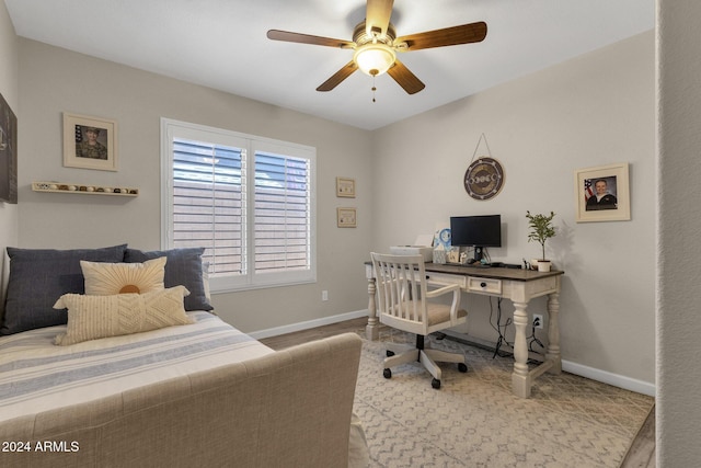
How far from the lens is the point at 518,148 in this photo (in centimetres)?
289

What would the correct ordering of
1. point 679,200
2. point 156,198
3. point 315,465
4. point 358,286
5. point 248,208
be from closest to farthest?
1. point 679,200
2. point 315,465
3. point 156,198
4. point 248,208
5. point 358,286

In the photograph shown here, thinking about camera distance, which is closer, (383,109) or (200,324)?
(200,324)

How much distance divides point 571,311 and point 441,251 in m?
1.21

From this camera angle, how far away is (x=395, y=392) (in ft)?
7.40

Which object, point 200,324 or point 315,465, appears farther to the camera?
point 200,324

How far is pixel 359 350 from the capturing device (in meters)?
0.87

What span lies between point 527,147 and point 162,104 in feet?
11.0

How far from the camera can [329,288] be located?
12.9 feet

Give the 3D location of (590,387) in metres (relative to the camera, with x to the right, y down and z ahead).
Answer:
(1.82, 1.16, 2.32)

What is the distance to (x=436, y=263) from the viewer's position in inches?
127

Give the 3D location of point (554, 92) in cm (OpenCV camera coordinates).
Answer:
(177, -122, 266)

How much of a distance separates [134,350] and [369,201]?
336 cm

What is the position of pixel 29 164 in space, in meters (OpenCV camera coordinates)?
(-2.34, -0.50, 2.24)

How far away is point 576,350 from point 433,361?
1.18m

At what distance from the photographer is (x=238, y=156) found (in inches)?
126

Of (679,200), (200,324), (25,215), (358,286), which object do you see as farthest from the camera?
(358,286)

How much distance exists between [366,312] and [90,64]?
3842 mm

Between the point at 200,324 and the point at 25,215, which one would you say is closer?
the point at 200,324

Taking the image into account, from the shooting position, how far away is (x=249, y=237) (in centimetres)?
327

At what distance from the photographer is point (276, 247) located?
11.4 feet

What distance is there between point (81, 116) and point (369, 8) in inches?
92.9

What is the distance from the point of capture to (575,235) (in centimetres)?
254
